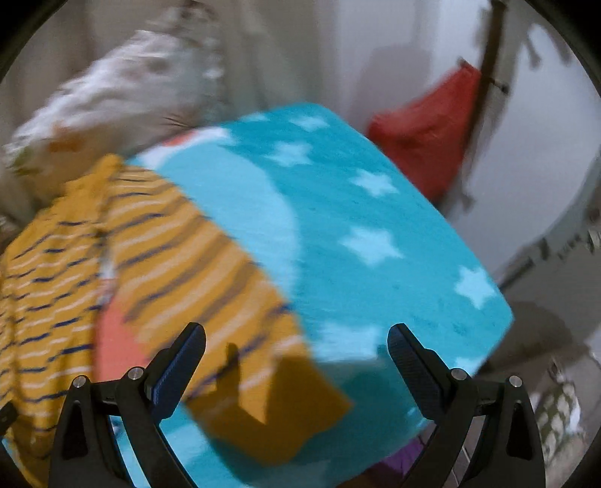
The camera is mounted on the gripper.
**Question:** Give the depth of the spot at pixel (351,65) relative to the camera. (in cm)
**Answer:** 42.9 cm

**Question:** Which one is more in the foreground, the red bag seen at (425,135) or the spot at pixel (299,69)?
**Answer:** The spot at pixel (299,69)

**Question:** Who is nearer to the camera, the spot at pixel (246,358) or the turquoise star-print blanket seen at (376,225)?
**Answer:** The spot at pixel (246,358)

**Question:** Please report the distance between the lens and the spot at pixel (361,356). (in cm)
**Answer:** 15.2 cm

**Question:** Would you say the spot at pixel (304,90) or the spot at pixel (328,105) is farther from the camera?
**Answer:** The spot at pixel (328,105)

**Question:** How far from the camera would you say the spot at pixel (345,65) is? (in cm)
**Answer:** 42.7 cm

